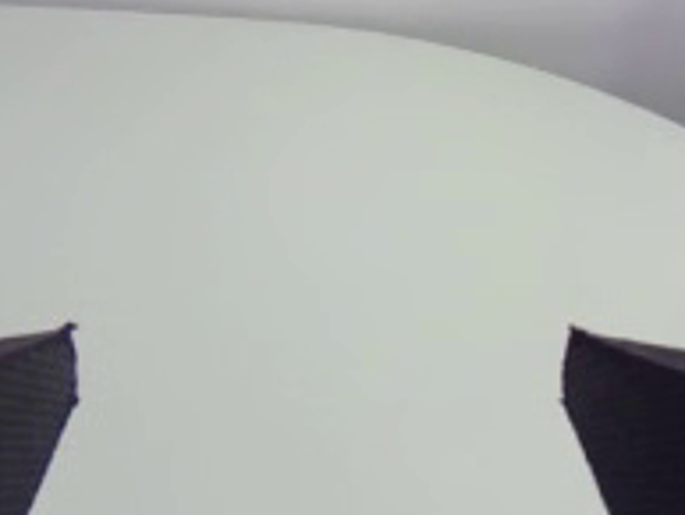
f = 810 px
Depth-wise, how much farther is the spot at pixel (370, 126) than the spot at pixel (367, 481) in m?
0.252m

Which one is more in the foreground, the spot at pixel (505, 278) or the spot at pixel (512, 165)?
The spot at pixel (505, 278)

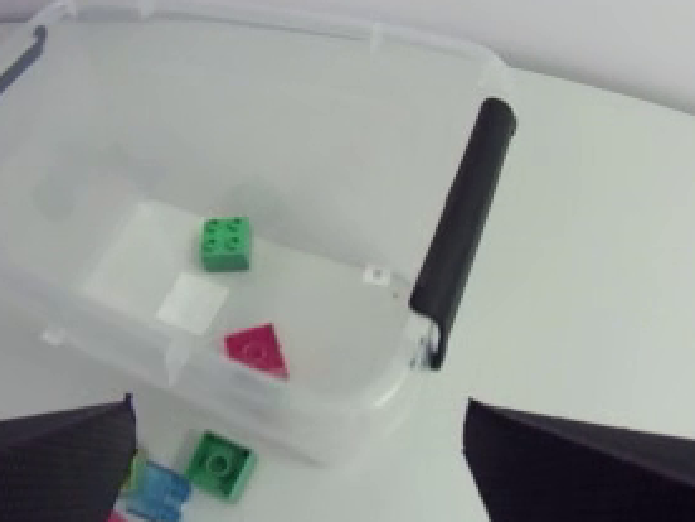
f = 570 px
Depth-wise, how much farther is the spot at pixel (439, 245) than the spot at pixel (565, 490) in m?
0.112m

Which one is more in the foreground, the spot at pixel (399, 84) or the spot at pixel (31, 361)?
The spot at pixel (399, 84)

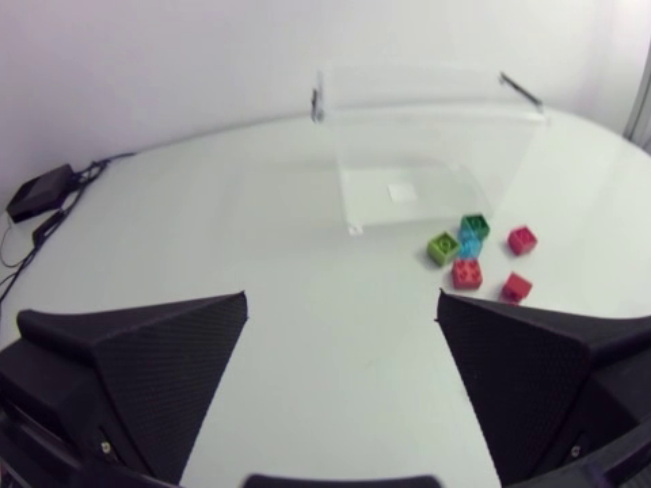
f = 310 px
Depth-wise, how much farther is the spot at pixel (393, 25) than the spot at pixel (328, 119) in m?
0.254m

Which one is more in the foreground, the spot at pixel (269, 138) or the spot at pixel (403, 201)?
The spot at pixel (403, 201)

